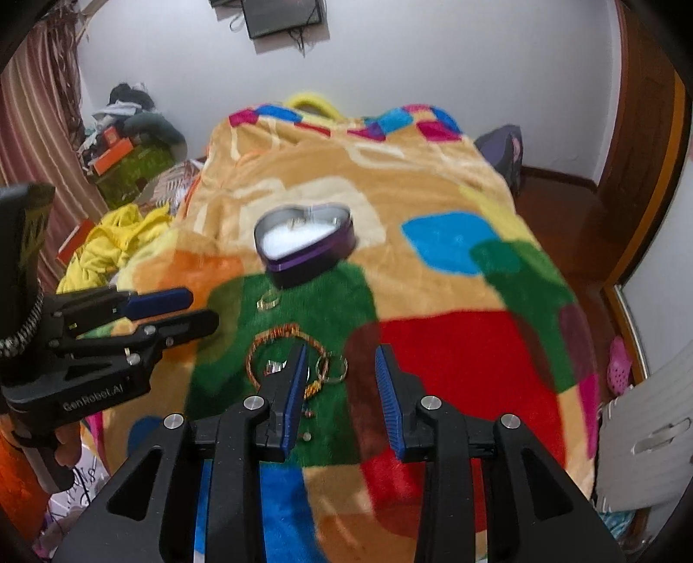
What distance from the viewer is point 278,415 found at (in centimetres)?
7.1

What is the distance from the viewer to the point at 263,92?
1191 mm

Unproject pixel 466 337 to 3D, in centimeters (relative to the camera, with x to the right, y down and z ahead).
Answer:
(9.0, 3.6, 17.0)

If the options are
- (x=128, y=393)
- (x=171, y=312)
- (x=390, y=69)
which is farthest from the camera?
(x=390, y=69)

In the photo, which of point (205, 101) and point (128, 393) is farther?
point (205, 101)

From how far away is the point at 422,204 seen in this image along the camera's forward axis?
29.4 centimetres

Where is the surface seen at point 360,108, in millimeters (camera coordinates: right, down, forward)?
(124, -985, 1241)

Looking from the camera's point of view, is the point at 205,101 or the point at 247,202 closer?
the point at 247,202

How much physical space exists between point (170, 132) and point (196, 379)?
6.042ft

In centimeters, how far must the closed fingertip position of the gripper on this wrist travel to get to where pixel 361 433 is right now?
5.7

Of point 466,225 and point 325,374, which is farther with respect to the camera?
point 466,225

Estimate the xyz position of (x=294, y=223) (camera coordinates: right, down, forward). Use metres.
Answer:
(-0.046, -0.067, 0.279)

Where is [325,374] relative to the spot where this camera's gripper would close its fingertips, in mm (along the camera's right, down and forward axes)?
(-9, 23, 44)

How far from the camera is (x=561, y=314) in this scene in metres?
0.180

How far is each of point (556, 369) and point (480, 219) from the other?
0.600 feet

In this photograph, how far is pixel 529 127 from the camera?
42.97 inches

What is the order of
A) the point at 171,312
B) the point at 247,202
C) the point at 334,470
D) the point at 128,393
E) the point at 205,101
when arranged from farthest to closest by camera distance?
the point at 205,101, the point at 247,202, the point at 171,312, the point at 334,470, the point at 128,393

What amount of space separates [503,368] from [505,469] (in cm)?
12.5

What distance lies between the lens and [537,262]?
223 mm

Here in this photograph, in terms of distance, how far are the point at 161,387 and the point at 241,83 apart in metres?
1.634

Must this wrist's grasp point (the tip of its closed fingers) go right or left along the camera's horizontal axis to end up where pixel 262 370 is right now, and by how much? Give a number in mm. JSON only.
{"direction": "left", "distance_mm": 55}

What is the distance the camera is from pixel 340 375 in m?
0.172

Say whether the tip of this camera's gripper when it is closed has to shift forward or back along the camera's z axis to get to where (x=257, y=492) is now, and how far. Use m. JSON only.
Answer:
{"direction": "back", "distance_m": 0.083}

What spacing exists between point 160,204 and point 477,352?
3.808 ft

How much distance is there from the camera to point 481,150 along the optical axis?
1130 millimetres

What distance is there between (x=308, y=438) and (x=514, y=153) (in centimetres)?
148.6

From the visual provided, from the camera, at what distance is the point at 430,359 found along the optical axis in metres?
0.167
